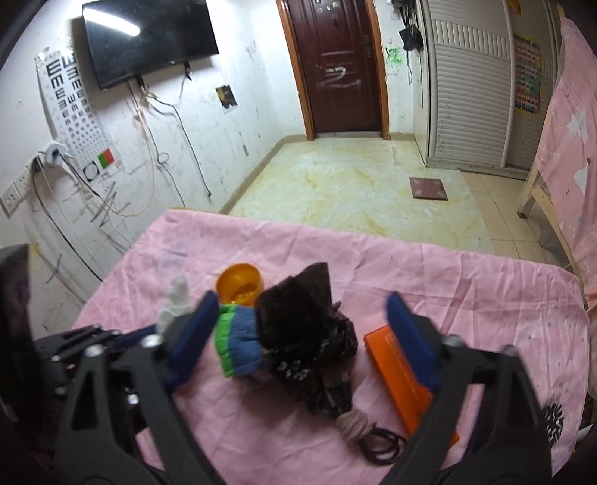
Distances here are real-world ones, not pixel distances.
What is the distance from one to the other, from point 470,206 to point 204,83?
1.968 metres

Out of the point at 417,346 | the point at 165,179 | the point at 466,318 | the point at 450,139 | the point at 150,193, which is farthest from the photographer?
the point at 450,139

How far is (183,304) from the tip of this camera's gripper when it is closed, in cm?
8.6

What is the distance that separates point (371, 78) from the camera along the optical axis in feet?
5.961

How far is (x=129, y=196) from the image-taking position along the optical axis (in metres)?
0.851

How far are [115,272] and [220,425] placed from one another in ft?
0.867

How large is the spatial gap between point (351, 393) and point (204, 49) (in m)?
1.709

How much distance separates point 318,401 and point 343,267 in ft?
0.360

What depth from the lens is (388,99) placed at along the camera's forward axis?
1.847m

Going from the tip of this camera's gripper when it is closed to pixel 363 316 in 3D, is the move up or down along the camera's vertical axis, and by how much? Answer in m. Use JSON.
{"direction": "down", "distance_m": 0.022}

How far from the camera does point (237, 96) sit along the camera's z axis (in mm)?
1576

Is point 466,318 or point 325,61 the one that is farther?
point 325,61

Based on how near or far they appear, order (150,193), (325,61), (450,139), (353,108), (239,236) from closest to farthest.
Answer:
1. (239,236)
2. (150,193)
3. (450,139)
4. (325,61)
5. (353,108)

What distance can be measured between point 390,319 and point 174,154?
1.345 metres

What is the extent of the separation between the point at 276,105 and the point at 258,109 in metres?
0.383

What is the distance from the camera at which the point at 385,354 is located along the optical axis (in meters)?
0.112

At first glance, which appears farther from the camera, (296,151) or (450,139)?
(296,151)

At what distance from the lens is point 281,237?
0.226 metres

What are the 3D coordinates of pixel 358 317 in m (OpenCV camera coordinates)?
(0.040, 0.060, 0.156)

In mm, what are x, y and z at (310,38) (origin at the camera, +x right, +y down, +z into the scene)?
(81, -1934, 1641)

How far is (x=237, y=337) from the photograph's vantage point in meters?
0.122

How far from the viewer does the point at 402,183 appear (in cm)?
153.6

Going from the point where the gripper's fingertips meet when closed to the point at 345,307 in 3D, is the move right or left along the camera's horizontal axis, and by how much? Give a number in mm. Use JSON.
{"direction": "right", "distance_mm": 31}

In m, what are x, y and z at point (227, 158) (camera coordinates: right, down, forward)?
(-0.556, -0.568, 1.568)

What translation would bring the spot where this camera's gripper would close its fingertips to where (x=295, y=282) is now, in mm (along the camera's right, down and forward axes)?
(-4, -13, -17)

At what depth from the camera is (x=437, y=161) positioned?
1.583 metres

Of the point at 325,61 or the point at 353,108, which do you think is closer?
the point at 325,61
